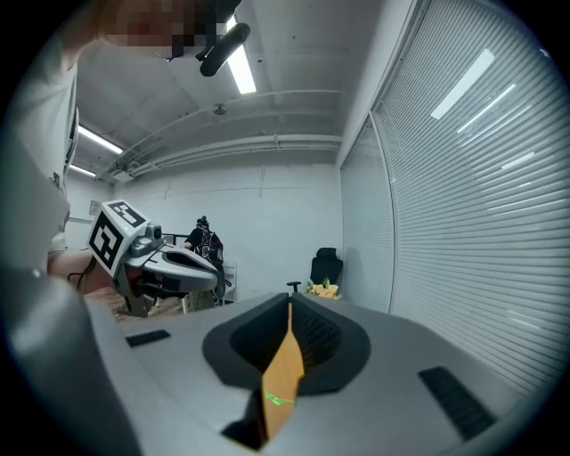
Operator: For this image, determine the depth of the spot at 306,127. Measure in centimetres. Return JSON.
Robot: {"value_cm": 219}
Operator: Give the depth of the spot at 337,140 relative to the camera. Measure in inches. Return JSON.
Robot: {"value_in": 70}
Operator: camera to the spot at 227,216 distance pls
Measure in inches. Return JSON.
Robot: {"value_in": 91}
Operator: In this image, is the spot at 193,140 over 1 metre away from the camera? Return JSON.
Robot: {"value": true}
